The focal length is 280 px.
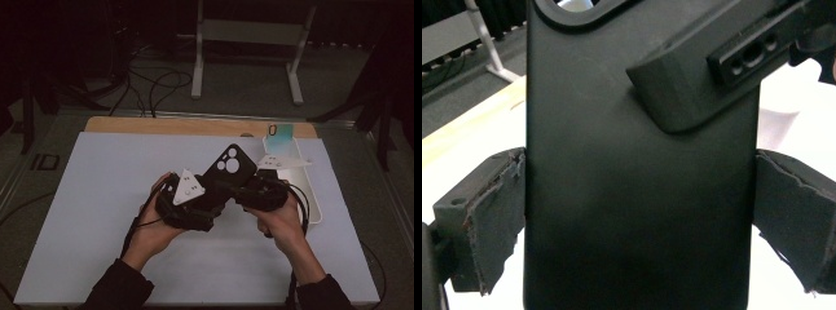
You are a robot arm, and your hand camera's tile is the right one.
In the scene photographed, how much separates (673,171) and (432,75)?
226.0 cm

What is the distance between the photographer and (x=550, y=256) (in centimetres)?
8.7

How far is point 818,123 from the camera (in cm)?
36.0

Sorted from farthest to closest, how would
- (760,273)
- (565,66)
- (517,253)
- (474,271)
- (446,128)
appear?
(446,128) → (517,253) → (760,273) → (565,66) → (474,271)

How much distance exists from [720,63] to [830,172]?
1.001ft

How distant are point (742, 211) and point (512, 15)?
2.54 metres

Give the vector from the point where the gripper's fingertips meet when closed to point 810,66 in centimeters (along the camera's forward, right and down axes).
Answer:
(16.8, 17.3, -9.4)

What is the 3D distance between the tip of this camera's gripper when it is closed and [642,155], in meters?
0.03

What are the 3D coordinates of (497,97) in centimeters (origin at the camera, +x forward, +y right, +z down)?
(48.7, -23.5, -10.3)

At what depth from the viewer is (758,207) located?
9.0cm

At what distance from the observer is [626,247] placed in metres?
0.09

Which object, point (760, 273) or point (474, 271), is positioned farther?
point (760, 273)

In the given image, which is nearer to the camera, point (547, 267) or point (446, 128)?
point (547, 267)

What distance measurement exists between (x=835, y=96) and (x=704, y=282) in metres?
0.41

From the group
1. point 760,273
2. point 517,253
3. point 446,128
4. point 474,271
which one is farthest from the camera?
point 446,128

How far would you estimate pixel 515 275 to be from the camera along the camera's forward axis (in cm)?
24.9

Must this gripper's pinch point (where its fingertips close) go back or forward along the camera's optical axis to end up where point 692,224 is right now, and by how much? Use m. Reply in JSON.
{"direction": "back", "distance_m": 0.027}

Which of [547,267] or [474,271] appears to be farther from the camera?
[547,267]

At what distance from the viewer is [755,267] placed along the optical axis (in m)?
0.24

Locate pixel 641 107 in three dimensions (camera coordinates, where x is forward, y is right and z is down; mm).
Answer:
(84, 3, -14)

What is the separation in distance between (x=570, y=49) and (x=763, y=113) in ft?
0.67

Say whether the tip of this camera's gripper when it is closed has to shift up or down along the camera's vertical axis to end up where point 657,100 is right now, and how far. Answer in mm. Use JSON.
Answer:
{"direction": "up", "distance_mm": 23}

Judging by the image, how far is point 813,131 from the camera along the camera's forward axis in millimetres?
351

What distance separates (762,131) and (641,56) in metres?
0.21

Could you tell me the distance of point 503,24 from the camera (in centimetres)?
211.9

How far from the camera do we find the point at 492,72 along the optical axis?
1.77 metres

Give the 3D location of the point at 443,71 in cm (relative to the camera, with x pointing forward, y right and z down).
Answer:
(183.8, -127.1, -57.2)
